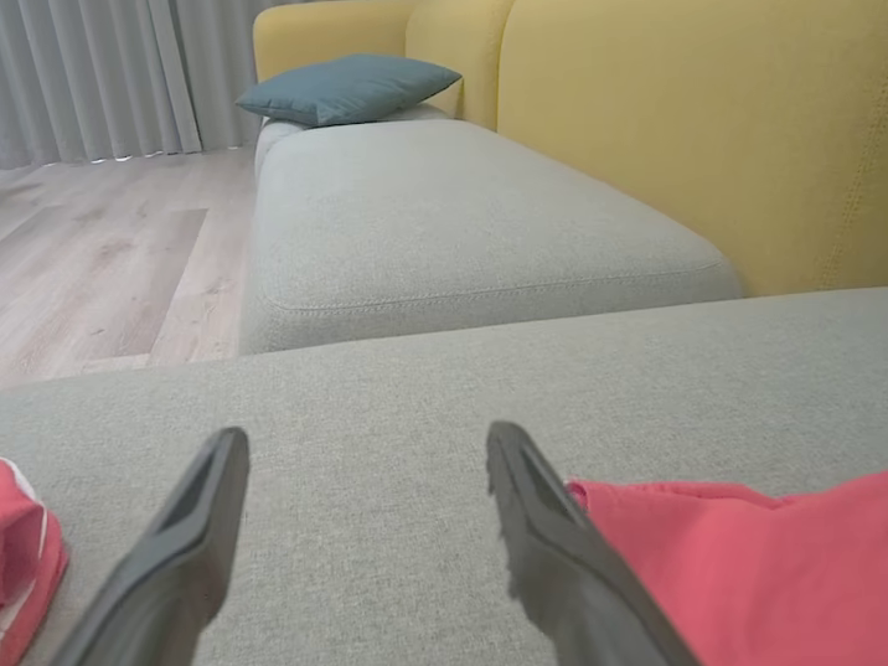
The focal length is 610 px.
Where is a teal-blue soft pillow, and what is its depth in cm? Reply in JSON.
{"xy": [361, 87], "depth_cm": 157.8}
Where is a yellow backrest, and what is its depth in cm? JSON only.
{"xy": [836, 81], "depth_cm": 56.3}
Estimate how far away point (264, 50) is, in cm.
259.8
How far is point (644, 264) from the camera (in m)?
0.648
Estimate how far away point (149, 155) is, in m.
3.469
